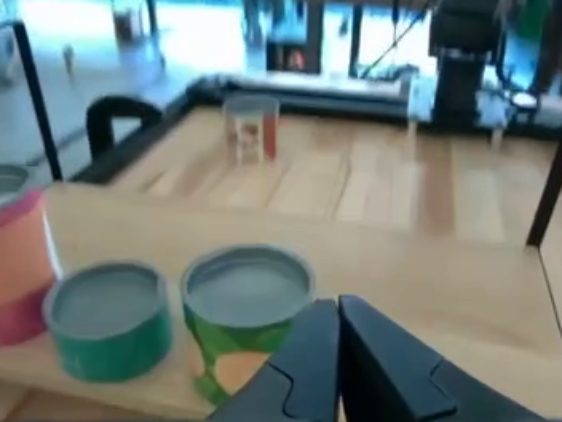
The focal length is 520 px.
depth of the spot at pixel [374, 8]
Measure in inches. Somewhere near 73.4 inches.
depth of the spot at pixel [189, 358]
Measure in inches. Somewhere near 11.1 inches.
depth of the spot at pixel [534, 350]
Measure in inches. Somewhere near 11.0 inches.
depth of the spot at pixel [312, 253]
Measure in inches. Somewhere near 14.5 inches.
depth of the spot at pixel [284, 272]
Measure in inches. Somewhere near 10.4 inches.
depth of the spot at pixel [190, 288]
Measure in inches. Somewhere near 9.9 inches.
